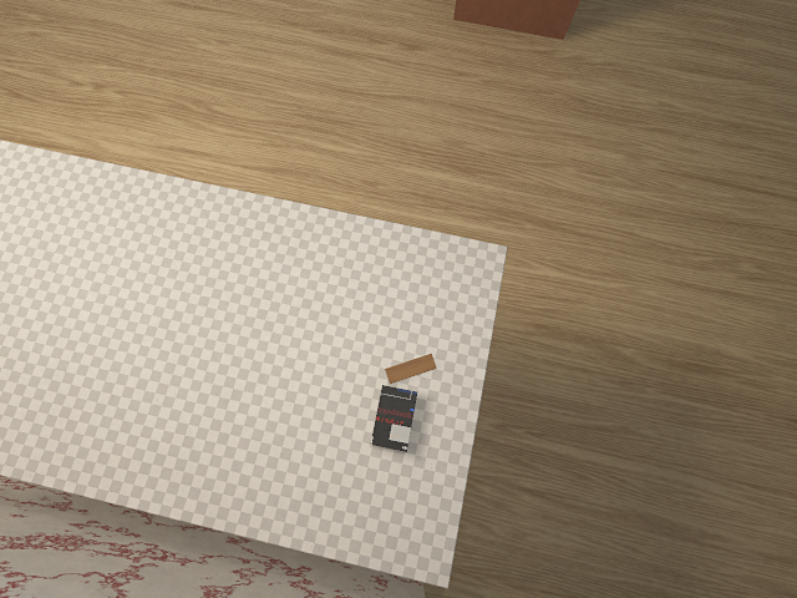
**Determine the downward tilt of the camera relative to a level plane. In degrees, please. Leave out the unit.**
75

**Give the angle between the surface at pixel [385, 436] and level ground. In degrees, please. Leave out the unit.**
0

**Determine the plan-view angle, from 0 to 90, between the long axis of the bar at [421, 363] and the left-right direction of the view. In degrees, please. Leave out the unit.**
18

